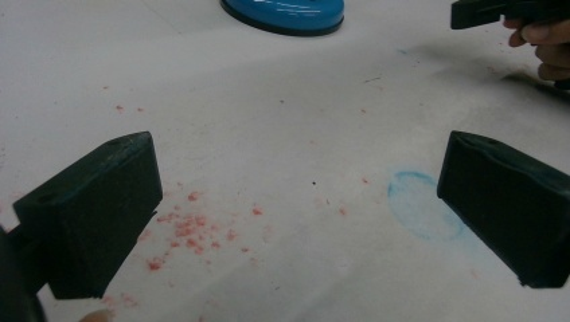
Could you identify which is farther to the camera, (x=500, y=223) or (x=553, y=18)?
(x=553, y=18)

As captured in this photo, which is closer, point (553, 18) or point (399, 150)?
point (399, 150)

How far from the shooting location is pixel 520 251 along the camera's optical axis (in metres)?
0.066

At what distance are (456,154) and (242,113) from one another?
0.465 feet

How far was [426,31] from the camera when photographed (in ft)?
1.234

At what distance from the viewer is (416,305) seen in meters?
0.130

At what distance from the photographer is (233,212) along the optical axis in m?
0.145

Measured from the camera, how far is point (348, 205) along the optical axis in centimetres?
16.1

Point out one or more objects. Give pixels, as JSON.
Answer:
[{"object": "faint blue ring", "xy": [424, 211]}]

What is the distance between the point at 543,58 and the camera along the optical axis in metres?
0.287

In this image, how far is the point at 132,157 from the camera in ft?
0.244

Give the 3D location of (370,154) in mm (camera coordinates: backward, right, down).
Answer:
(-193, 56, -4)

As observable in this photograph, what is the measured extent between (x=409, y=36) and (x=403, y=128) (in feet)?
0.627

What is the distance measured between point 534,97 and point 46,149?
412mm

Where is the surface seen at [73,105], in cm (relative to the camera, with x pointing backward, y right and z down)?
(-17.4, -12.8, -3.4)

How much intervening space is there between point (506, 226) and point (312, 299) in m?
0.081

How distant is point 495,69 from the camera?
331 mm
